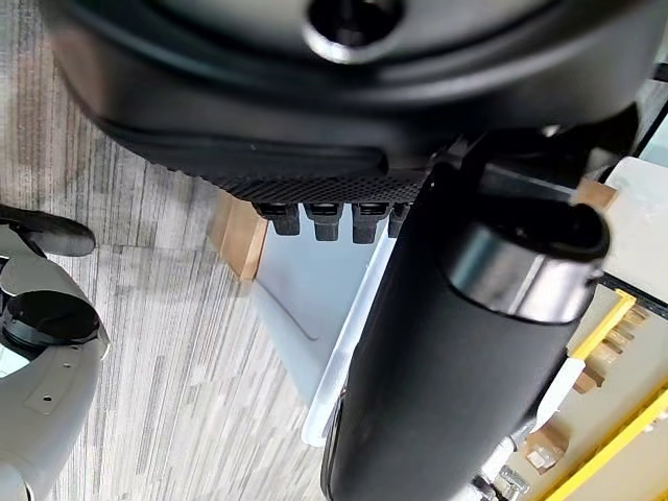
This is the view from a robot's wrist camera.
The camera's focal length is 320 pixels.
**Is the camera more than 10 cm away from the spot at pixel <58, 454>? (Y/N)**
Y

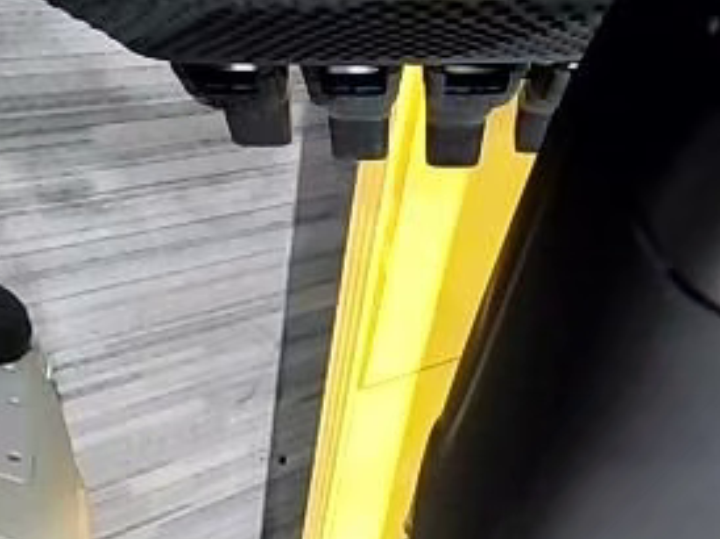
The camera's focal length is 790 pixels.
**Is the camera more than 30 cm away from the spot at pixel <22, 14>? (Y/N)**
Y

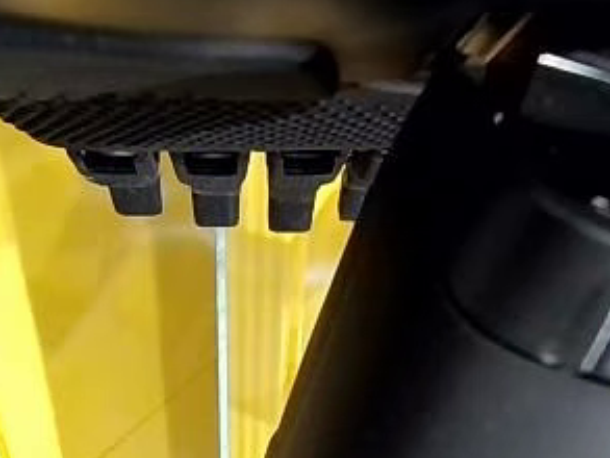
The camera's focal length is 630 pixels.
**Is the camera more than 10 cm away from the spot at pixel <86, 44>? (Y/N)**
N

